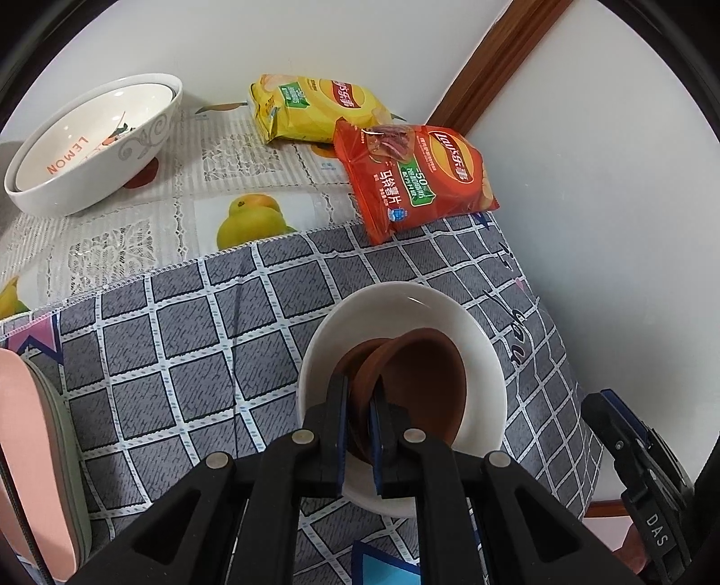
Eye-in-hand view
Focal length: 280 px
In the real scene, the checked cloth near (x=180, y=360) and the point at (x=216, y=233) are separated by 94 millimetres, point to point.
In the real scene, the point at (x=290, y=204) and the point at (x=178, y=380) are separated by 156 millimetres, point to point.
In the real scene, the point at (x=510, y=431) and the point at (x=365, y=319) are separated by 177 millimetres, point to point.
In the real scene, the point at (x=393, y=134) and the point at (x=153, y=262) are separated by 214 millimetres, point to point.
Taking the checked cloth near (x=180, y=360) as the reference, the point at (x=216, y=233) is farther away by 39 millimetres.
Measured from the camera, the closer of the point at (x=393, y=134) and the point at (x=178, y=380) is the point at (x=178, y=380).
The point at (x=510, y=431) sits 202 millimetres from the camera.
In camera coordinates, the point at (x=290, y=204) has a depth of 209 millimetres.
